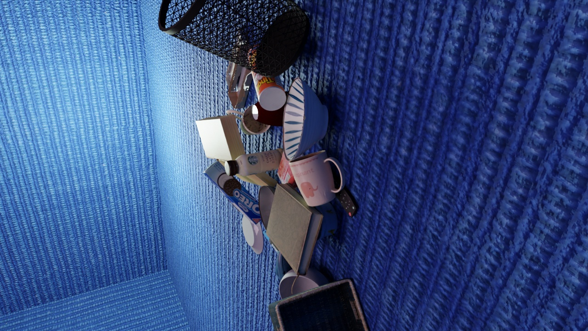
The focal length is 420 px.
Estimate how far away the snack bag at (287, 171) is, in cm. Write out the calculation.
Opposite edges: (283, 151), (296, 188)
Actual span ≈ 9.8 cm
Apparent span = √((296 − 283)² + (188 − 151)²) = 39 px
Distance = focal length × actual span ÷ apparent span = 420 × 9.8 ÷ 39 = 105.5 cm
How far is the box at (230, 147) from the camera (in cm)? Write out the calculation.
Opposite edges: (195, 121), (275, 185)
Actual span ≈ 30.6 cm
Apparent span = √((275 − 195)² + (185 − 121)²) = 102 px
Distance = focal length × actual span ÷ apparent span = 420 × 30.6 ÷ 102 = 126.0 cm
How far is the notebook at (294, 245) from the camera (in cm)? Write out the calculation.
Opposite edges: (285, 183), (288, 296)
Actual span ≈ 26.3 cm
Apparent span = √((288 − 285)² + (296 − 183)²) = 113 px
Distance = focal length × actual span ÷ apparent span = 420 × 26.3 ÷ 113 = 97.8 cm
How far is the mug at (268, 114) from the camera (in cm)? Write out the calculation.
Opposite edges: (252, 112), (283, 112)
Actual span ≈ 7.8 cm
Apparent span = 283 − 252 = 31 px
Distance = focal length × actual span ÷ apparent span = 420 × 7.8 ÷ 31 = 105.7 cm
